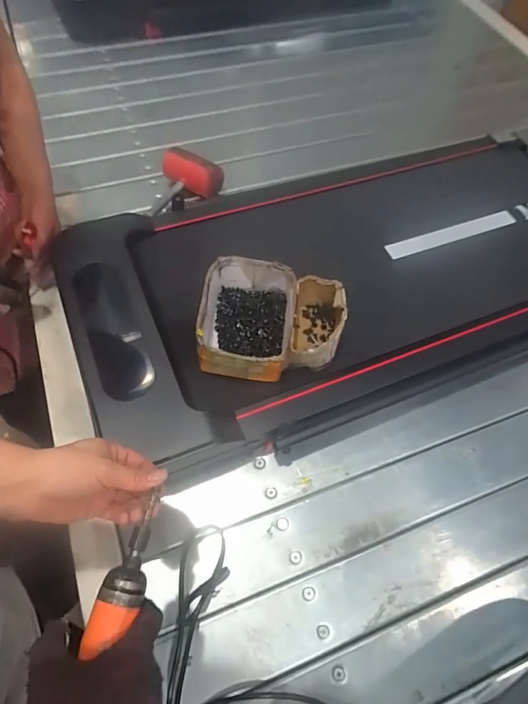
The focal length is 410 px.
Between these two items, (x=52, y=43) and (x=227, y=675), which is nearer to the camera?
(x=227, y=675)

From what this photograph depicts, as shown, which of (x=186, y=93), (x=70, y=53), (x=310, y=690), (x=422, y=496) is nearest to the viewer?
(x=310, y=690)

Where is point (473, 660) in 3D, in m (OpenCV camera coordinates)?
(0.284, 0.419, 0.513)

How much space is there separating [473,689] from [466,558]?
16.2cm

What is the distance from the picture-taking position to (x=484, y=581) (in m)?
0.565

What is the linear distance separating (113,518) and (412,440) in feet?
1.615

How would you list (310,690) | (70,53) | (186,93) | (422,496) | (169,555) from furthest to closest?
(70,53)
(186,93)
(422,496)
(169,555)
(310,690)

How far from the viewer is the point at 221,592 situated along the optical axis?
54.7 cm

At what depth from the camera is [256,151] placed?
1220 millimetres

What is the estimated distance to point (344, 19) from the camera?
1746mm

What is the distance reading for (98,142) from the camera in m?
1.090

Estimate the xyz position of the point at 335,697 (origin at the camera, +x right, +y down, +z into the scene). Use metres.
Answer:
(0.091, 0.445, 0.486)

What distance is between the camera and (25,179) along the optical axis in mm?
807

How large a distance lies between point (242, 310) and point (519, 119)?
46.31 inches

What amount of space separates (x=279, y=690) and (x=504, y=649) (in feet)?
1.025

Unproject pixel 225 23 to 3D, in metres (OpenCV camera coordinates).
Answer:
(-0.133, -1.135, 1.539)

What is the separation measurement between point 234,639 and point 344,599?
16.1cm

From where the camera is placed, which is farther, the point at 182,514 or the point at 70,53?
the point at 70,53

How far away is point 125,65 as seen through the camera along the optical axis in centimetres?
135.7

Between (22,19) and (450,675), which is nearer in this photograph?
(450,675)

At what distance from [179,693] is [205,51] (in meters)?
1.665

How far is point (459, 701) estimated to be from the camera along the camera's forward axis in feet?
1.600

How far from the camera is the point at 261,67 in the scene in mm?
1414
